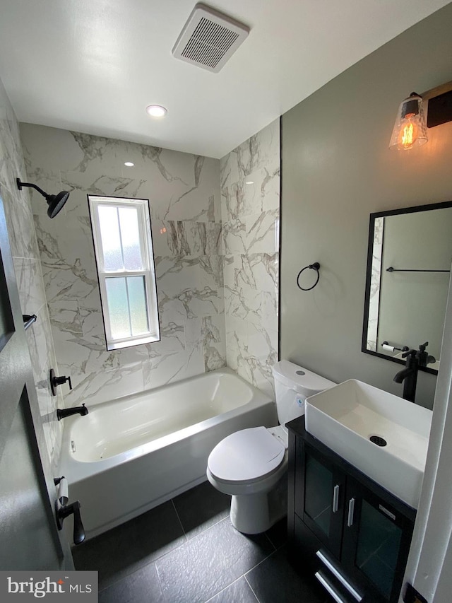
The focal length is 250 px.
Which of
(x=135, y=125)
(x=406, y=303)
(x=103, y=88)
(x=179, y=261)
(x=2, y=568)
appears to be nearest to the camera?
(x=2, y=568)

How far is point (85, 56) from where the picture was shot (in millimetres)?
1200

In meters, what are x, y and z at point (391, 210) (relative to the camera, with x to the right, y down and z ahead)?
(0.79, -0.44, 1.22)

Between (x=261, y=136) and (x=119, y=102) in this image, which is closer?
(x=119, y=102)

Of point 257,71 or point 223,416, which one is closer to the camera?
point 257,71

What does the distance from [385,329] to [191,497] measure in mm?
1713

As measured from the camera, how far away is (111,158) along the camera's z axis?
202 centimetres

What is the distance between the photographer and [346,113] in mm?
1361

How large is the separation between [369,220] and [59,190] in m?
2.10

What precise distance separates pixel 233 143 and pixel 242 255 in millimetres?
935

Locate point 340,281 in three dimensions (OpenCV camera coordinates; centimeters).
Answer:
(67, -12, 150)

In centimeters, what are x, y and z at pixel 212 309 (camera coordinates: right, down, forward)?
(-14, 8, 264)

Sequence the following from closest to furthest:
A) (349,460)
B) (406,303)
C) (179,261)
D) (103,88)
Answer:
(349,460), (406,303), (103,88), (179,261)

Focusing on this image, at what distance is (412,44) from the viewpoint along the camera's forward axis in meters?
1.08

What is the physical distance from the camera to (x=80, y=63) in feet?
4.07

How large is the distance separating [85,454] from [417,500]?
2.14m

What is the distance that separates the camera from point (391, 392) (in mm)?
1301

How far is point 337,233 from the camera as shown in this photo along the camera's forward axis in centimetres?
148

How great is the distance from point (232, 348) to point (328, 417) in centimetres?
166

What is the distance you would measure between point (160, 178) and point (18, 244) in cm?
132

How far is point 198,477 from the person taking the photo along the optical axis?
1.88 m

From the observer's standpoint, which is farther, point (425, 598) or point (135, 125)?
point (135, 125)

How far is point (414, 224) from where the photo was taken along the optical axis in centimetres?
114
